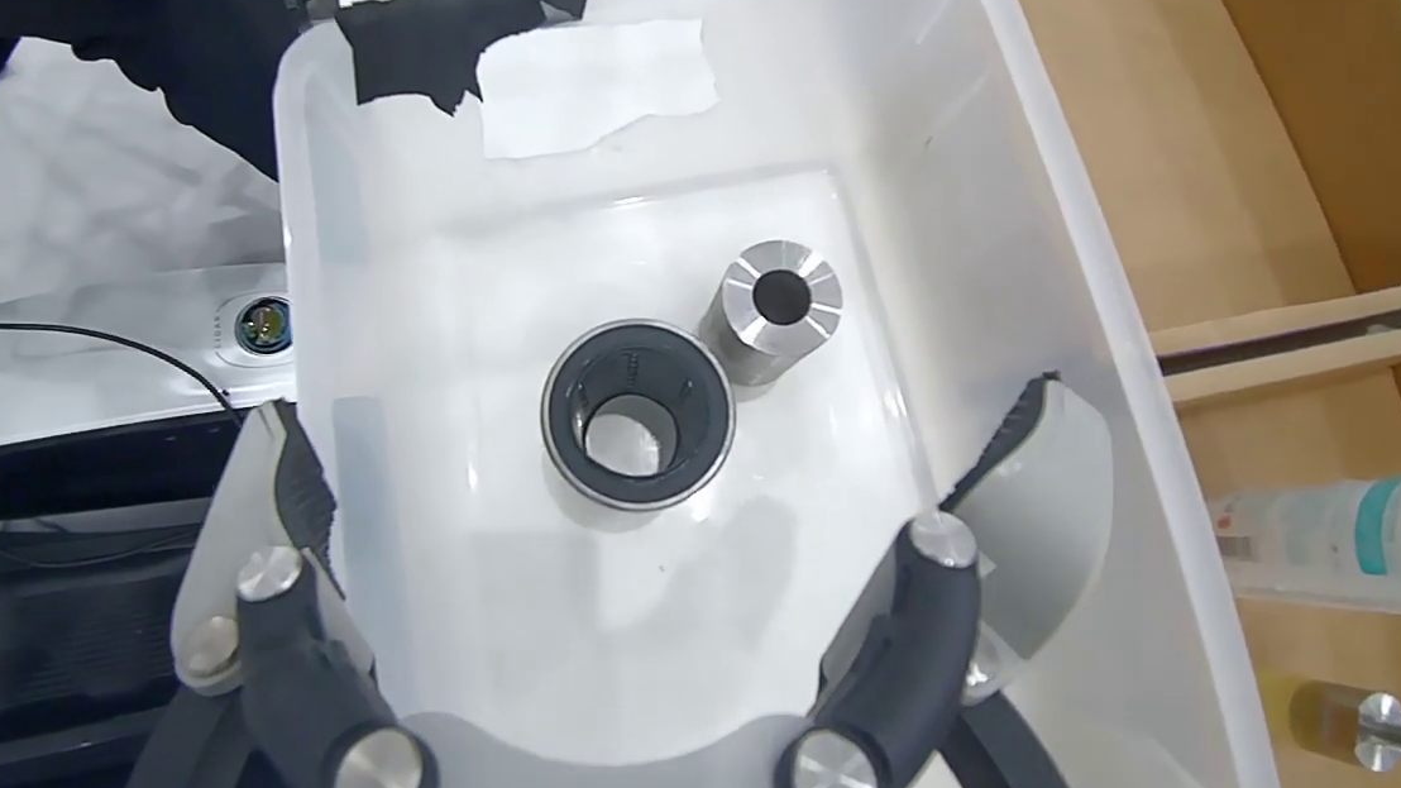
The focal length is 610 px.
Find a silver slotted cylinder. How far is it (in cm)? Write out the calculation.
Location: (778, 305)
Opposite edges: (734, 259), (804, 356)
Size in the image = √((804 − 734)² + (356 − 259)²) = 120 px
True size ≈ 3.7 cm
Depth = focal length × true size / size in the image = 610 × 3.7 / 120 = 18.8 cm
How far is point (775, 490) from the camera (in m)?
0.223
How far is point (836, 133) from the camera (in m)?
0.233
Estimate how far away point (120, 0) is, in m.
0.382
